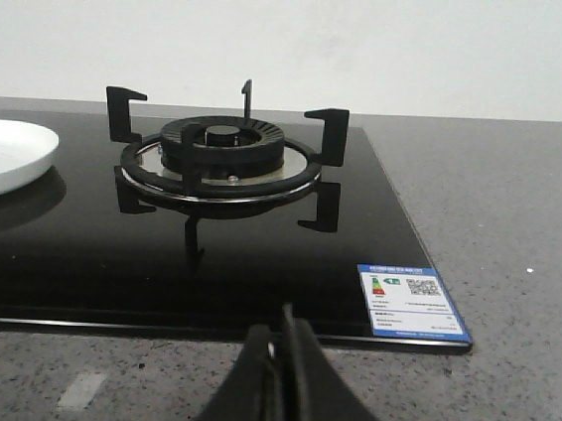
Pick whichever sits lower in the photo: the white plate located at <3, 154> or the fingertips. The fingertips.
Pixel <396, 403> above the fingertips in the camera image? No.
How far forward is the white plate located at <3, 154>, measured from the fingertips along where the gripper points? ~33.6 centimetres.
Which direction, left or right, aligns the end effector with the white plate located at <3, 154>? Left.
